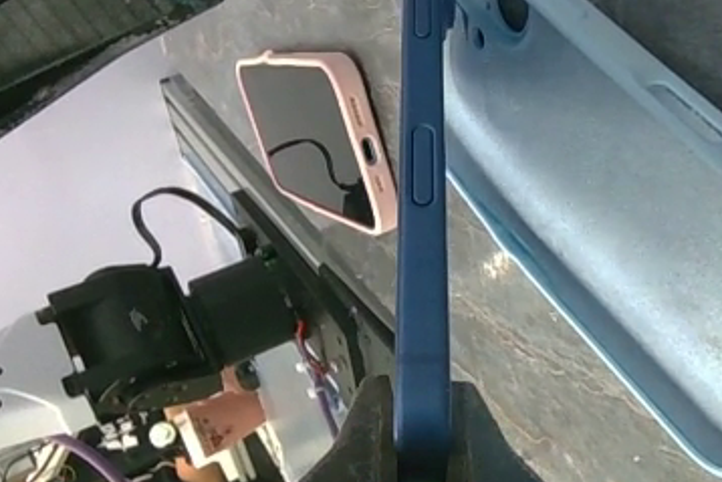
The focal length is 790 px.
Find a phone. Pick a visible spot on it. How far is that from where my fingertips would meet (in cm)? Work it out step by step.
Where the fingertips would meet: at (429, 395), depth: about 14.9 cm
Phone: at (307, 99), depth: about 33.7 cm
Forward = object depth - fingertip depth = 33.7 - 14.9 = 18.8 cm
Right of the fingertips: about -5.4 cm
Down from the fingertips: about -10.0 cm
Total distance = sqrt(forward^2 + right^2 + down^2) = sqrt(18.8^2 + (-5.4)^2 + (-10.0)^2) = 22.0 cm
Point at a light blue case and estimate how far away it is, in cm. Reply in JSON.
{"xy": [714, 281], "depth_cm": 17.6}
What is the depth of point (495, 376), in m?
0.308
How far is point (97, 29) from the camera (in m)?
0.177
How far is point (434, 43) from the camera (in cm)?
14.6
